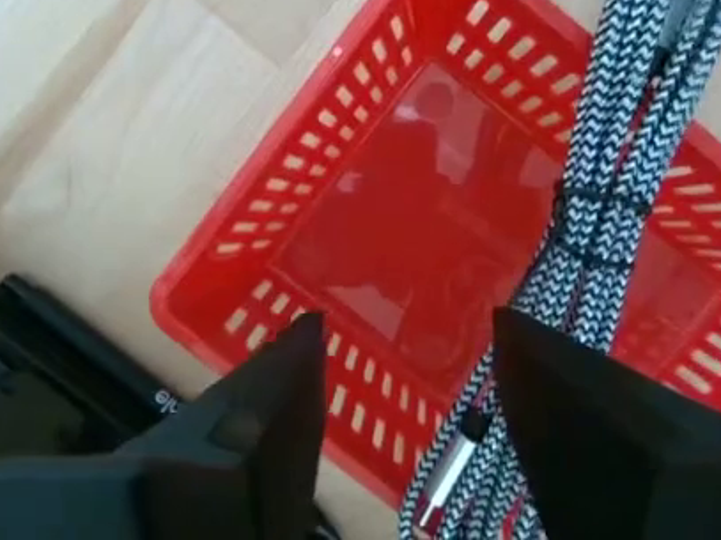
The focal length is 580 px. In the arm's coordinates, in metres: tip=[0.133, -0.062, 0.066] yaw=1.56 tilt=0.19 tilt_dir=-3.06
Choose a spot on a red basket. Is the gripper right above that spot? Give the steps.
Red basket: at (372, 223)
Spot straight below the gripper: (389, 249)
Error right in the picture ~ -0.005 m
Error up in the picture ~ 0.008 m
Picture right, in the arm's axes = (cos(yaw), sin(yaw)) = (cos(1.56), sin(1.56)) = (0.011, 1.000)
Picture up, in the arm's axes = (-sin(yaw), cos(yaw)) = (-1.000, 0.011)
Move = error right * picture right + error up * picture up = -0.005 * (0.011, 1.000) + 0.008 * (-1.000, 0.011) = (-0.008, -0.005) m
Target = tip + move = (0.133, -0.062) + (-0.008, -0.005) = (0.125, -0.067) m
Distance to move = sqrt((-0.008)**2 + (-0.005)**2) = 0.009 m
Lined up (within 0.02 m)? 0.009 < 0.02, so yes
